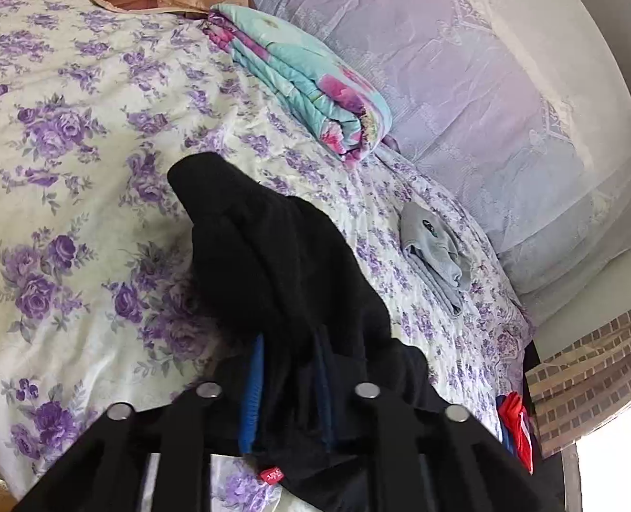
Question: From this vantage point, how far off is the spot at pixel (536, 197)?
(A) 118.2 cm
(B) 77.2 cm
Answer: (B) 77.2 cm

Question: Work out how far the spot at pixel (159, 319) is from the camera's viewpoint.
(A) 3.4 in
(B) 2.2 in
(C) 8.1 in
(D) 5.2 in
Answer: (D) 5.2 in

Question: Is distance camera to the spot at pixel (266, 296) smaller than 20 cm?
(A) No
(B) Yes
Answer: (B) Yes

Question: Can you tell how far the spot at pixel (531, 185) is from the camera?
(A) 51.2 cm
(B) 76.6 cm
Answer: (B) 76.6 cm

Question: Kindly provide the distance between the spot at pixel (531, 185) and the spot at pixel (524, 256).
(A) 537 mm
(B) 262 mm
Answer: (B) 262 mm

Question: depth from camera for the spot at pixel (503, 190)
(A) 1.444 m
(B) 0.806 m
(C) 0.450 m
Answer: (B) 0.806 m

